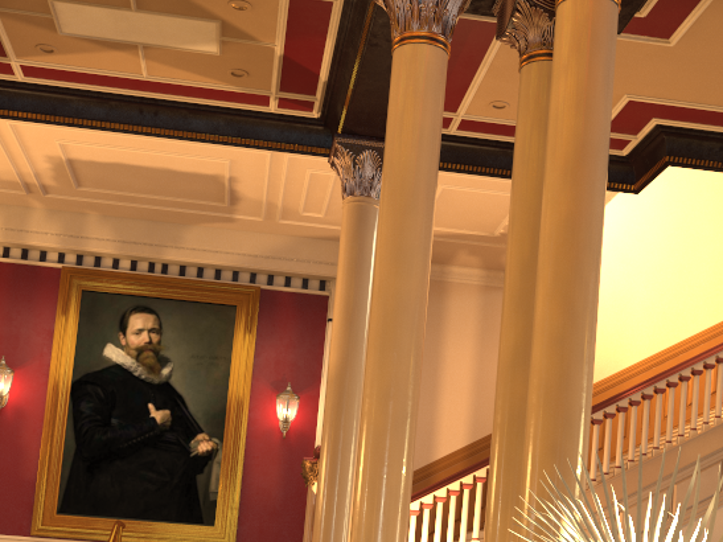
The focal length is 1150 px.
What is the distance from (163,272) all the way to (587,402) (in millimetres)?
9801

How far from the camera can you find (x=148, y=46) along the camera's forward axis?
9.87 metres

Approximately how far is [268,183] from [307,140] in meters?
2.20

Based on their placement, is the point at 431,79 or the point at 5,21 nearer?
the point at 431,79

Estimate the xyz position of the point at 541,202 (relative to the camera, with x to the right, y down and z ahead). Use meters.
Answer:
(1.11, -0.41, 7.26)

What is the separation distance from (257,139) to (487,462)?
3.86 metres

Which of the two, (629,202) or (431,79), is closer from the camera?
(431,79)

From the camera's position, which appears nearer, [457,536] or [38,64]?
[38,64]

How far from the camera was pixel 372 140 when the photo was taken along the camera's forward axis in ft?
34.4

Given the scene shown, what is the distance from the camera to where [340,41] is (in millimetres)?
9407

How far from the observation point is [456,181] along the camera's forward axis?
12.7 metres

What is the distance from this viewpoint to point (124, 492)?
14373 mm

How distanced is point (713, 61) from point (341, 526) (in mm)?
4780

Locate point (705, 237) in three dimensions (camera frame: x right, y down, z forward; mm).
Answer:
(4844, -453, 16403)

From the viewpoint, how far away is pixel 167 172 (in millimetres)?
13119

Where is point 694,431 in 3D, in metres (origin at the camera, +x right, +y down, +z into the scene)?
(3.47, 1.65, 11.71)

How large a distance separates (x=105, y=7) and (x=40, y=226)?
19.8ft

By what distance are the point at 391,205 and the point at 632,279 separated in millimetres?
9641

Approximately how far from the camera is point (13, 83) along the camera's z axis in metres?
10.7

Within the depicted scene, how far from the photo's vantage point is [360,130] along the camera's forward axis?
409 inches

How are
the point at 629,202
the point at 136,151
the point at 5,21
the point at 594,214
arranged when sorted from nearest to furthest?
the point at 594,214, the point at 5,21, the point at 136,151, the point at 629,202

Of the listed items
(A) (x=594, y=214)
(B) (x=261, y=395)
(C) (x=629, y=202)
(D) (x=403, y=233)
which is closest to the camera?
(A) (x=594, y=214)

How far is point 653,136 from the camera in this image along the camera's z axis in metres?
10.6
